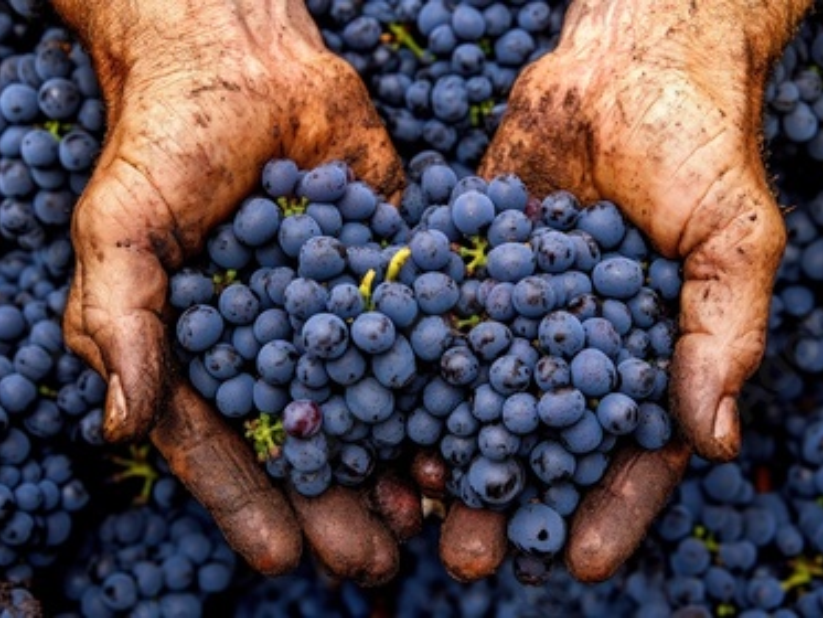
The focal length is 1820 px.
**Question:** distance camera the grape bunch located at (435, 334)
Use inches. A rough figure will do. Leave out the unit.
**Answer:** 24

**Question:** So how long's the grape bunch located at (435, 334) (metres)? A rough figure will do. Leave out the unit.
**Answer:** 0.17

